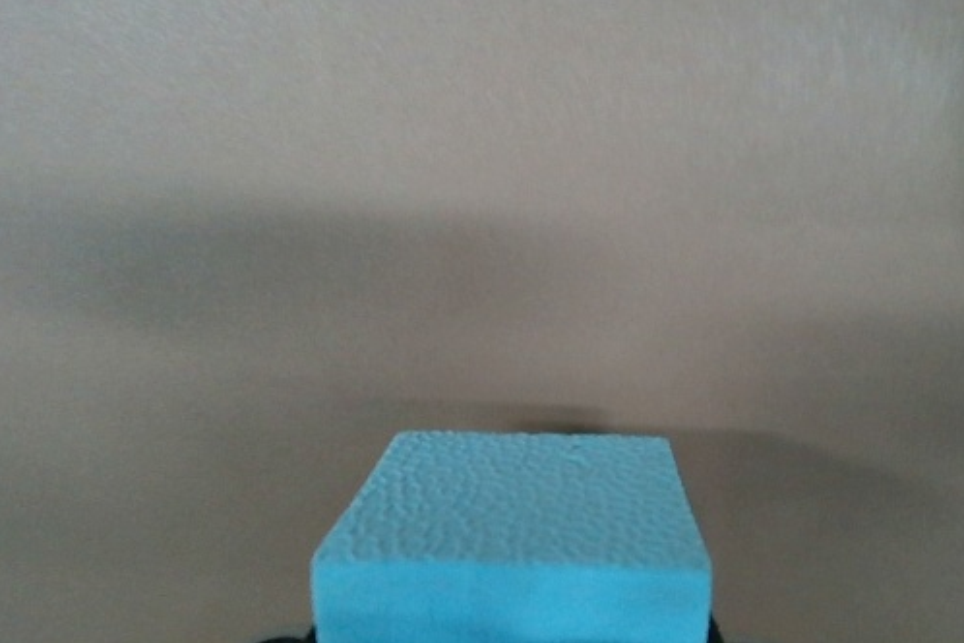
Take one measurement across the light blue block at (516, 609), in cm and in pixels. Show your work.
Actual size ≈ 5.9 cm
Edge pixels: (314, 609), (709, 609)
Apparent size = 709 - 314 = 395 px
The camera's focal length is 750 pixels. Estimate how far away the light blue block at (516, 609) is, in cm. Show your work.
Distance from the camera = focal length · actual size / apparent size = 750 · 5.9 / 395 = 11.2 cm
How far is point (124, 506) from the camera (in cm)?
21.5
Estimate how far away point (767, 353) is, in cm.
19.4
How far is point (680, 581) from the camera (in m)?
0.111
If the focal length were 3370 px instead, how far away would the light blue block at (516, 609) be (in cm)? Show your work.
Distance from the camera = focal length · actual size / apparent size = 3370 · 5.9 / 395 = 50.3 cm
